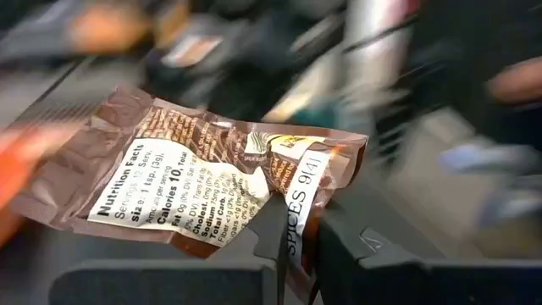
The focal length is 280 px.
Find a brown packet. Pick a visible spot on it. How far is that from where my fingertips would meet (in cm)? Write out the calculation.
Where the fingertips would meet: pixel (298, 203), depth ≈ 11.0 cm
Brown packet: pixel (166, 173), depth ≈ 12.7 cm
Forward = object depth − fingertip depth = 12.7 − 11.0 = 1.7 cm
Right of the fingertips ≈ -5.9 cm
Down from the fingertips ≈ -1.1 cm
Straight-line distance = √(forward² + right² + down²) = √(1.7² + (-5.9)² + (-1.1)²) = 6.2 cm
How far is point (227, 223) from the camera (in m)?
0.103
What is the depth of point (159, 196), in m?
0.122
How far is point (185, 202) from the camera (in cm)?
11.6
